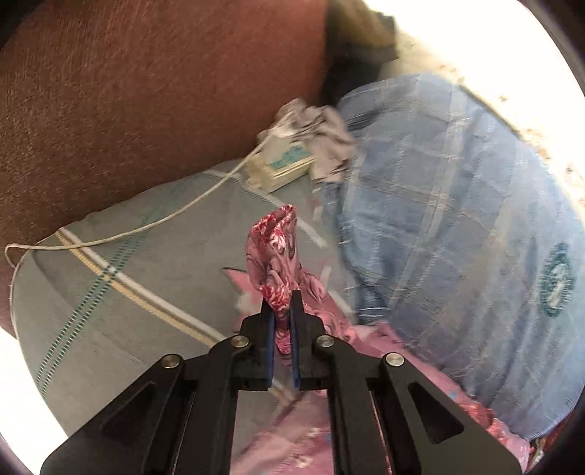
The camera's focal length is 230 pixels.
[request] Where along the depth axis is the grey bedsheet at x=109, y=292, counting from the camera? Use a full sentence.
[reply] Looking through the camera, the grey bedsheet at x=109, y=292 is about 18.4 centimetres away.
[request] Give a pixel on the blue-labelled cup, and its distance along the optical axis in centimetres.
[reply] No blue-labelled cup in view, so I can't say.
